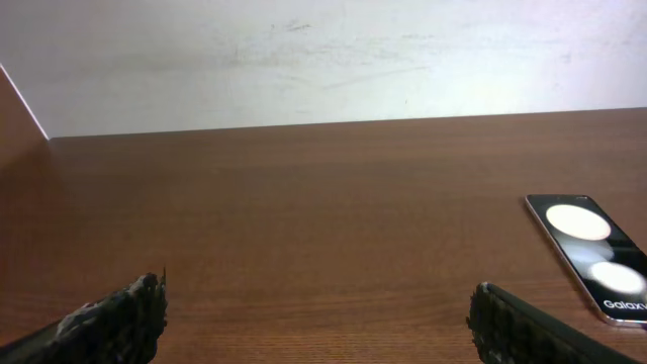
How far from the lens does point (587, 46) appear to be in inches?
21.32

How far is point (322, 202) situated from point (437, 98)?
1.062 ft

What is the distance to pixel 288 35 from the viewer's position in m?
0.54

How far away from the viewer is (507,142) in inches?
20.52

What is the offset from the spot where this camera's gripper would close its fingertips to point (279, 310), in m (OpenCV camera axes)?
(-0.038, 0.080, 0.195)

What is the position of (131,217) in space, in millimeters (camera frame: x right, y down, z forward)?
(-245, 45, 417)

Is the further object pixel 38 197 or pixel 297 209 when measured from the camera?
pixel 38 197

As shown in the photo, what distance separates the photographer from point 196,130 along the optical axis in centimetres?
63.5

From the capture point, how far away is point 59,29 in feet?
1.77

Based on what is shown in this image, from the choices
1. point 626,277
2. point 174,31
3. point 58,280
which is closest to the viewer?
point 626,277

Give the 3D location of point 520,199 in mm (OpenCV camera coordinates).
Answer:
(240, 21, 398)

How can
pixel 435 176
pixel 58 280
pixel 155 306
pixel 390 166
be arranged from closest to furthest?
pixel 155 306, pixel 58 280, pixel 435 176, pixel 390 166

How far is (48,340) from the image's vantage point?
6.1 centimetres

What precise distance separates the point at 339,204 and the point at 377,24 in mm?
314

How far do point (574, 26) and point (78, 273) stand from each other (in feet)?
2.54

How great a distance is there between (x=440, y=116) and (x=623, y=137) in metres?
0.28

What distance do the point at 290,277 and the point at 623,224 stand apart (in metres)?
0.36

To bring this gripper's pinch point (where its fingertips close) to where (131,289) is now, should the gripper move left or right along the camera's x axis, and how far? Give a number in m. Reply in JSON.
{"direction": "left", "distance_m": 0.048}

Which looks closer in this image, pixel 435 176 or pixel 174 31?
pixel 435 176

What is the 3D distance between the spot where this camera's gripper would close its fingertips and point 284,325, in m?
0.21

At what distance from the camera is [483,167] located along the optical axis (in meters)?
0.46

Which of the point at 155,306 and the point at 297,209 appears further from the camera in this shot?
the point at 297,209

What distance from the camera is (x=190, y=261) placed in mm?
347

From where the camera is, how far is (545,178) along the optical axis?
0.43 m

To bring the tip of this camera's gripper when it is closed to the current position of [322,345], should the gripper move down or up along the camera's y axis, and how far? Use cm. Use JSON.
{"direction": "down", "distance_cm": 9.6}

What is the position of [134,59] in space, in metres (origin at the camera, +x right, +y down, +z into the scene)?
(-0.326, -0.214, 0.563)

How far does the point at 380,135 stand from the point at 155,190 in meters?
0.36
